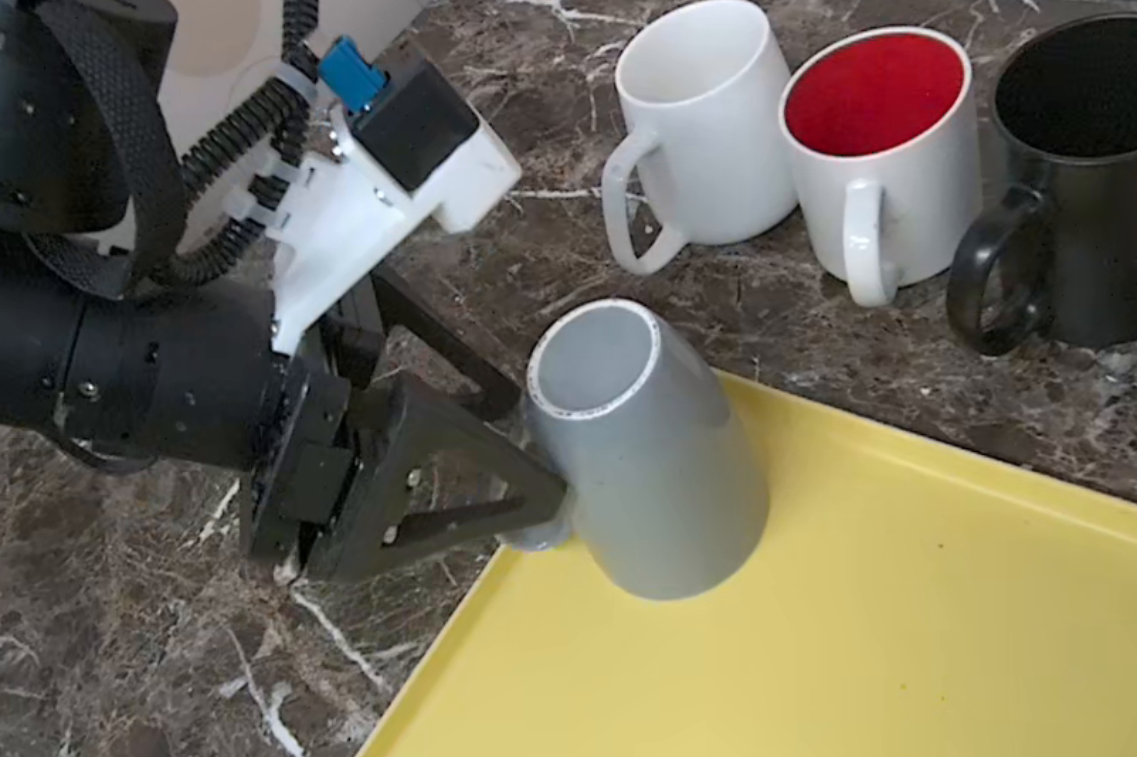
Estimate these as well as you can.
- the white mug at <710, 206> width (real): 3 inches
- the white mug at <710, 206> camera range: 19 inches
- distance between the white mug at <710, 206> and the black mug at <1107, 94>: 7 inches
